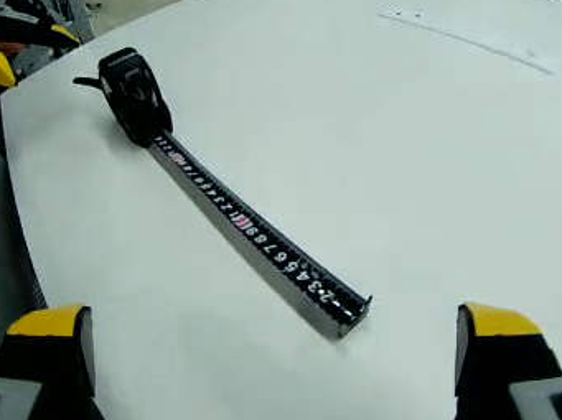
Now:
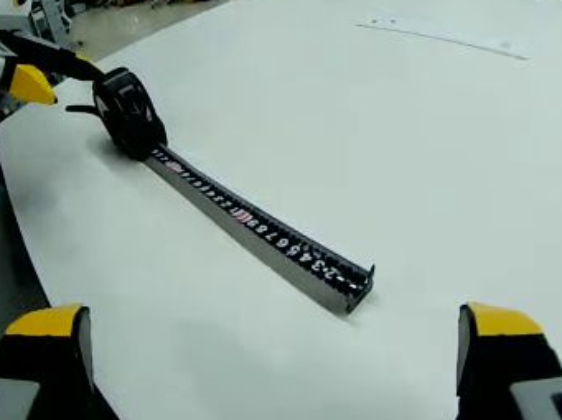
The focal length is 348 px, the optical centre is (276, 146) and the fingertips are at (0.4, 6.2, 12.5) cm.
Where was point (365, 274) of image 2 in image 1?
[361, 302]
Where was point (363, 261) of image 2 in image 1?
[360, 289]
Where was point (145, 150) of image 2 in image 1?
[149, 137]
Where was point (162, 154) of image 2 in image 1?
[165, 142]
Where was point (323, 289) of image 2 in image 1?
[317, 312]
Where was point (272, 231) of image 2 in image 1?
[271, 242]
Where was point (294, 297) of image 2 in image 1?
[289, 314]
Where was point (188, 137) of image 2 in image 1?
[191, 122]
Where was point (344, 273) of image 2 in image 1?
[340, 297]
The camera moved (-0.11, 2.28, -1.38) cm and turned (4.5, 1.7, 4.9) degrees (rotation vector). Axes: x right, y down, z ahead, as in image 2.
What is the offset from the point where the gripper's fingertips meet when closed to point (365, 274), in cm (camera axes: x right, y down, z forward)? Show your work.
Same point in image 1: (361, 302)
Lens distortion: too large to triangulate
Depth ≈ 18.4 cm
Right of the camera ≈ 5.0 cm
Down from the camera ≈ 7.2 cm
Offset = (right, down, depth) - fingertips = (5.0, 7.2, 18.4) - (0.4, 6.2, 12.5) = (4.6, 1.0, 5.9) cm
Between the fingers? no
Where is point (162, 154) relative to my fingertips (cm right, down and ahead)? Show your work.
Same point in image 1: (165, 142)
Lens distortion: small
With the camera's turn undone = (165, 142) rotated by (-4.5, -1.7, -4.9) degrees = (154, 180)
Parallax in y = 180 - 154 = 26 px
Pixels from centre = 180 - 146 = 34 px
Depth = (focal length * move down - pixels from centre * move ahead) / parallax = (348 * 2.28 - 34 * (-1.38)) / 26 = (793.44 - (-46.92)) / 26 = 840.36 / 26 = 32.3 cm
Right of the camera ≈ -11.0 cm
Down from the camera ≈ 0.7 cm
Offset = (right, down, depth) - fingertips = (-11.0, 0.7, 32.3) - (0.4, 6.2, 12.5) = (-11.4, -5.5, 19.8) cm
Between the fingers? no
